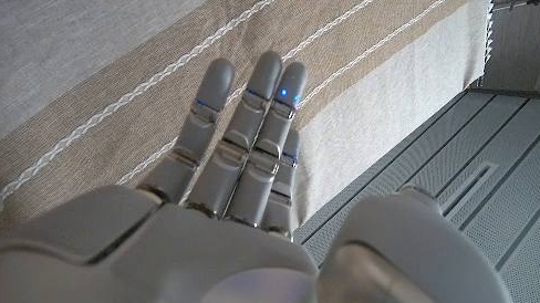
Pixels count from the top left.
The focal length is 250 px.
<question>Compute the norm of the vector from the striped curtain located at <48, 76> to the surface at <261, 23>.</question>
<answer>approx 14.7 inches</answer>
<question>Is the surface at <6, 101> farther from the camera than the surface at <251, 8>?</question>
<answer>no</answer>
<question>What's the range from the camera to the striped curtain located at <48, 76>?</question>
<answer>Depth: 15.2 inches.</answer>
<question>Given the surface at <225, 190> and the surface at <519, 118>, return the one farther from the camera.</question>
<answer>The surface at <519, 118> is the farther one.</answer>
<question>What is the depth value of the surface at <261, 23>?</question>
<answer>Estimated at 20.5 inches.</answer>
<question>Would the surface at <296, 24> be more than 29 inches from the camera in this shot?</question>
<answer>no</answer>
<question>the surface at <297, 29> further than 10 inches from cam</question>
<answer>yes</answer>
